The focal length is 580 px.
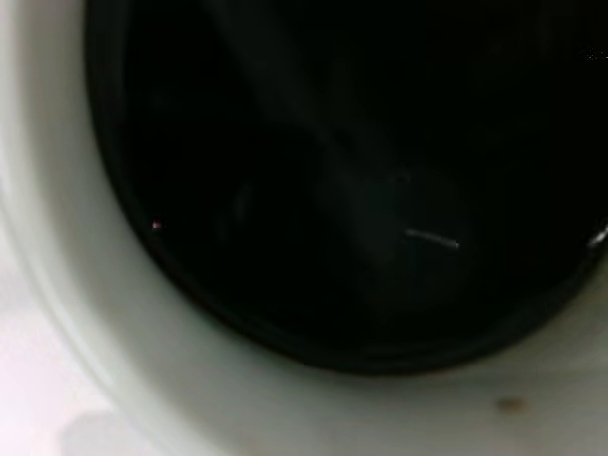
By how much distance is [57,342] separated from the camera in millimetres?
137

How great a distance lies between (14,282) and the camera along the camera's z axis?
0.432 feet

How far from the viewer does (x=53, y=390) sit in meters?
0.139

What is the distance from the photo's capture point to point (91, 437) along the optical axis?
14.4cm

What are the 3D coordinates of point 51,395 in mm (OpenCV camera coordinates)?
(-59, 39, 139)

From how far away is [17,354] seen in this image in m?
0.135

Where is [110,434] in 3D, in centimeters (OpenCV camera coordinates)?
(-4.7, 5.0, 14.5)

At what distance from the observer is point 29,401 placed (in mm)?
138

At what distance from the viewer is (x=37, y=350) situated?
0.446ft

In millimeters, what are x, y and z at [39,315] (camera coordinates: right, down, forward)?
(-60, 19, 134)

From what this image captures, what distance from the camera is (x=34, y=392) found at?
13.8cm

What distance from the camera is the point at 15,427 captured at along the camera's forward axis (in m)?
0.138
